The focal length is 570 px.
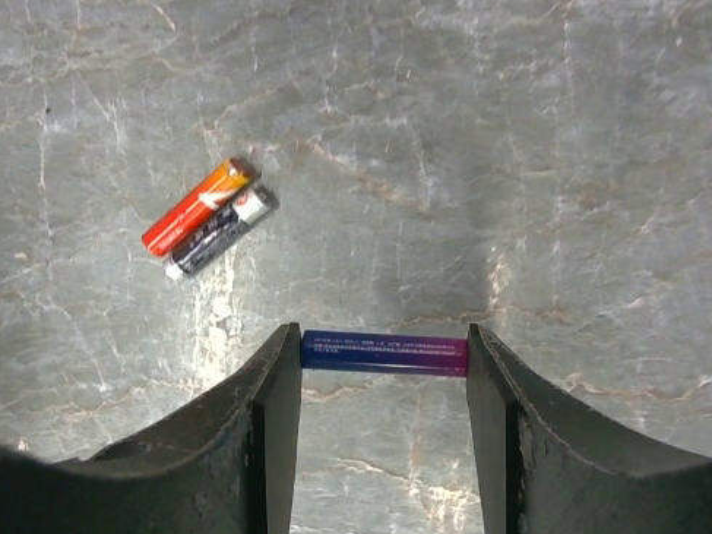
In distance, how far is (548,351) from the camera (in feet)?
0.654

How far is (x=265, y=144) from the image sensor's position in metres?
0.202

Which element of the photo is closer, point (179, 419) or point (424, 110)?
point (179, 419)

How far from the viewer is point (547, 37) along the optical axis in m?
0.187

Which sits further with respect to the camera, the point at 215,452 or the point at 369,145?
the point at 369,145

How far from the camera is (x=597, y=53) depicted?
0.611 ft

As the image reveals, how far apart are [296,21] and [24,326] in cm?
15.0

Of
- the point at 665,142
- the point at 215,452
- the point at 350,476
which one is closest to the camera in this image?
the point at 215,452

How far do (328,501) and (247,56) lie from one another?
16.3 centimetres

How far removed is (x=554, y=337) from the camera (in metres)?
0.199

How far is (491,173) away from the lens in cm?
19.5

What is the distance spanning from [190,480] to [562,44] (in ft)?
0.592

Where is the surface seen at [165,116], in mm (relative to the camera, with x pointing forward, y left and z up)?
(205, 66, 53)

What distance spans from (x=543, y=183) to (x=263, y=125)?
0.099 meters

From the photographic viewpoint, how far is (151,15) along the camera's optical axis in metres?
0.201

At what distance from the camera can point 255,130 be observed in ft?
0.662

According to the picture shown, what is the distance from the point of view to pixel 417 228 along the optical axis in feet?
0.654

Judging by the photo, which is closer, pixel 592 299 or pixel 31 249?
pixel 592 299

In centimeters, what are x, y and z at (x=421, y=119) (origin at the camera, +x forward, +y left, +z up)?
(19.5, -2.3, 5.1)

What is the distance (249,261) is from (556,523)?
0.510ft

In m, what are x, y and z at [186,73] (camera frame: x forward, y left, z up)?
(0.202, 0.058, 0.067)

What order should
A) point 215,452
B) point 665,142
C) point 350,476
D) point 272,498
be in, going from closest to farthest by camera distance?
point 215,452
point 272,498
point 665,142
point 350,476

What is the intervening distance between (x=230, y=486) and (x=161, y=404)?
15.2 cm
